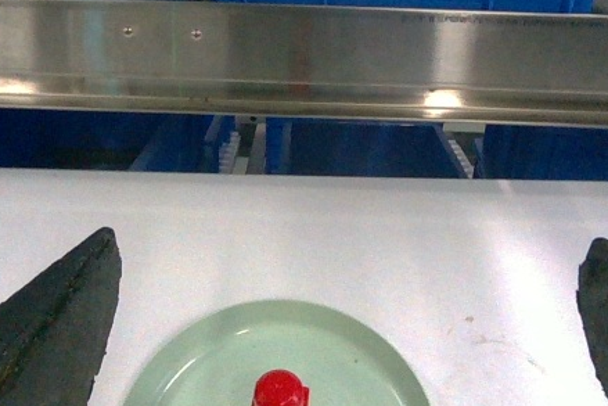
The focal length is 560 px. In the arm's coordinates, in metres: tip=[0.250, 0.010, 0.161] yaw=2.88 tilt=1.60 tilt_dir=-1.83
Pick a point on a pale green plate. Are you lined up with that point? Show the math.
Pale green plate: pixel (193, 390)
Where the gripper would land if it went straight down: below the picture
Offset right in the picture ≈ -0.072 m
Offset up in the picture ≈ 0.148 m
Picture right, in the arm's axes = (cos(yaw), sin(yaw)) = (cos(2.88), sin(2.88)) = (-0.966, 0.259)
Picture up, in the arm's axes = (-sin(yaw), cos(yaw)) = (-0.259, -0.966)
Move = offset right × picture right + offset up × picture up = -0.072 × (-0.966, 0.259) + 0.148 × (-0.259, -0.966) = (0.031, -0.162) m
Target = tip + move = (0.250, 0.010) + (0.031, -0.162) = (0.281, -0.152) m
Length of the move = √(0.031² + (-0.162)²) = 0.165 m
Lined up (within 0.02 m)? 0.165 ≥ 0.02, so no
